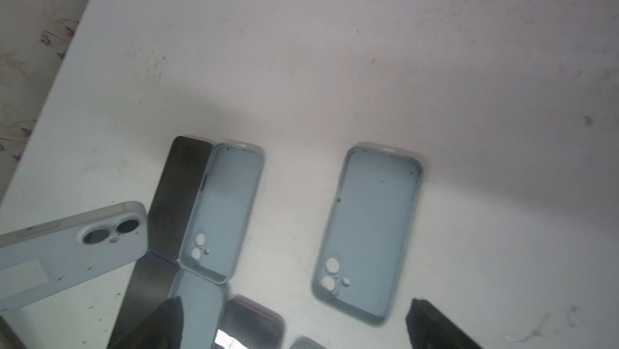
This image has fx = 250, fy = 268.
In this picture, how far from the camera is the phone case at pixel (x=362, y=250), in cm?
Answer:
Approximately 23.8cm.
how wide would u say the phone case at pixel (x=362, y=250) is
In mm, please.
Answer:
Close to 73mm.
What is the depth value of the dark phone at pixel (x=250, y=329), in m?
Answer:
I'd say 0.255m.
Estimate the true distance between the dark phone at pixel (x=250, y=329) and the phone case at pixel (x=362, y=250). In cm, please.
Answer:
Roughly 13.9cm.
